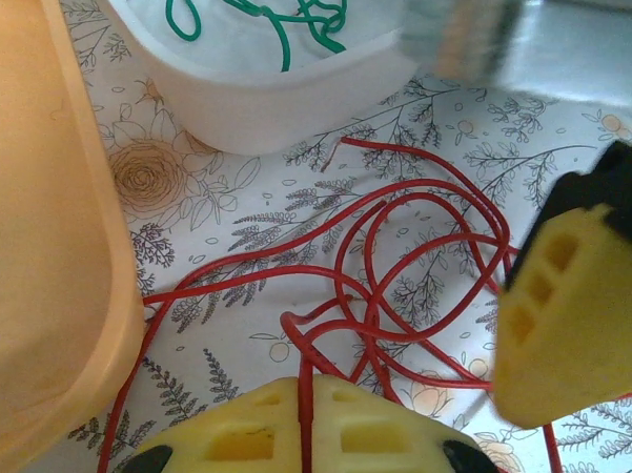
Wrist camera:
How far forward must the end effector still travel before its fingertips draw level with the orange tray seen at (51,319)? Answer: 6.4 cm
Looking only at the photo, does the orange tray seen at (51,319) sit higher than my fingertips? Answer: yes
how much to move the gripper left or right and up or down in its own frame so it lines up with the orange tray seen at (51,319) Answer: left 10.1 cm, down 2.4 cm
